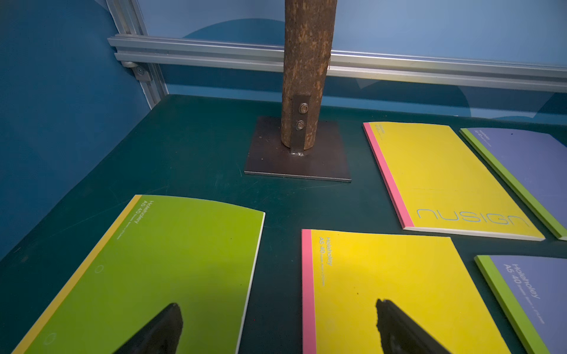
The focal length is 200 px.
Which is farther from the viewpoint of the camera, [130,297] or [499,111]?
[499,111]

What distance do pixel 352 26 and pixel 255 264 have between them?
39.2 cm

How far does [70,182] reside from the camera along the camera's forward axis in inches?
10.36

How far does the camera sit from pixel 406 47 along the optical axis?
1.164 feet

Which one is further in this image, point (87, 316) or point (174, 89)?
point (174, 89)

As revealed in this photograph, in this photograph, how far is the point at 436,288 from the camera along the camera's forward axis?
168mm

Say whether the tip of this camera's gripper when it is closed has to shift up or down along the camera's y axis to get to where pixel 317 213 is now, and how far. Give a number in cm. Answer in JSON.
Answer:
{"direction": "up", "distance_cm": 2.4}

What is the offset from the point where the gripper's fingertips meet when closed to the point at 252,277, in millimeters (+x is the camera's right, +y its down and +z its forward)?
(-24, 22, 77)

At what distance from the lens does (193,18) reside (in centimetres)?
35.3

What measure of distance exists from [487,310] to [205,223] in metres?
0.258

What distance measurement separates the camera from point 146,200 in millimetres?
225

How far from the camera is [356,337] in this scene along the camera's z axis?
14.5 centimetres

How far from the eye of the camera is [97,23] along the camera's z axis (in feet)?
1.012

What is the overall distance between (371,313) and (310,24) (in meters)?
0.242

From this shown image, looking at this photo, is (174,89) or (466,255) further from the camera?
(174,89)

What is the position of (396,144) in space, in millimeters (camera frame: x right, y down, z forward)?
(178, -63, 303)

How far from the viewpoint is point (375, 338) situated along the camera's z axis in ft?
0.474

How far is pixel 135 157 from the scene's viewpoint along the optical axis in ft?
0.915

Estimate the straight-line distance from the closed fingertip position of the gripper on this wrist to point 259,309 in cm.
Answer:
7.6

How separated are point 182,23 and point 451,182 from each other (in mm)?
492

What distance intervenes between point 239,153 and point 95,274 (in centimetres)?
19.2

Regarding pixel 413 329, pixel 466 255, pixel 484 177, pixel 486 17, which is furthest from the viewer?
pixel 486 17

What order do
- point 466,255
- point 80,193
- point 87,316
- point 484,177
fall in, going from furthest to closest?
1. point 484,177
2. point 80,193
3. point 466,255
4. point 87,316

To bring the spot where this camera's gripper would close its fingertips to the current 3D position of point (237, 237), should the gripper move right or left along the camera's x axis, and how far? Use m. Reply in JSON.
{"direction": "left", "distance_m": 0.042}

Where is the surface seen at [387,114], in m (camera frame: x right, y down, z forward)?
(0.200, -0.130, 0.369)

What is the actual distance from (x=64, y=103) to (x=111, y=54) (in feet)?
0.418

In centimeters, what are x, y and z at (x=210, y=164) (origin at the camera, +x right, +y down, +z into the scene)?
(-9.6, -3.1, 27.1)
